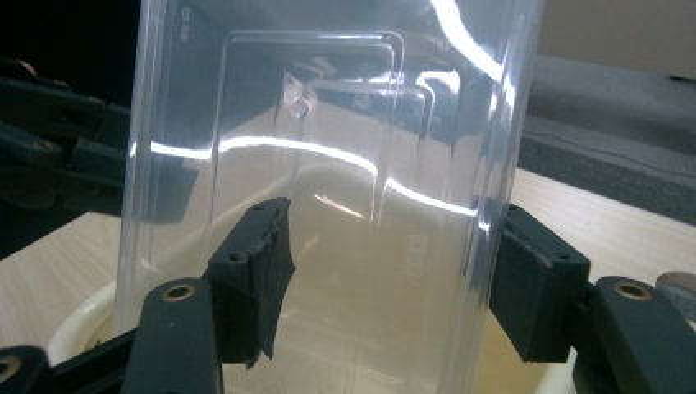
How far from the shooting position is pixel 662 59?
4.016 ft

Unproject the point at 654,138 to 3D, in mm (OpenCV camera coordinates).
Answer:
(1305, -253, 1499)

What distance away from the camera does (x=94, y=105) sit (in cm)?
17.1

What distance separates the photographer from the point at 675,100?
1701 millimetres

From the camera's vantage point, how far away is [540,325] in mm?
70

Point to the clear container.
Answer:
(329, 123)

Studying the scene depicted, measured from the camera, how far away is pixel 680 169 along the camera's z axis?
1343 mm

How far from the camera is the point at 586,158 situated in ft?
4.785

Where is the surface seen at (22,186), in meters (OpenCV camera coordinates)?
(-0.099, -0.004, 0.108)

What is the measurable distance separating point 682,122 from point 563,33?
29.74 inches

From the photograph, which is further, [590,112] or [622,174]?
[590,112]

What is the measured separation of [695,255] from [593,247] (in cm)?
7.8

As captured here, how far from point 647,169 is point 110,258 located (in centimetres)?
173.3

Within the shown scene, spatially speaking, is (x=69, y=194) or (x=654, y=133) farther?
(x=654, y=133)

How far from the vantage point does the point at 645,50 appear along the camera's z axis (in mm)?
1233

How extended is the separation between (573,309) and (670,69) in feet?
5.406

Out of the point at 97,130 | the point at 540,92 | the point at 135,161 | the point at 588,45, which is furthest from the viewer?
the point at 540,92

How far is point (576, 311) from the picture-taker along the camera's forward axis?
0.069m
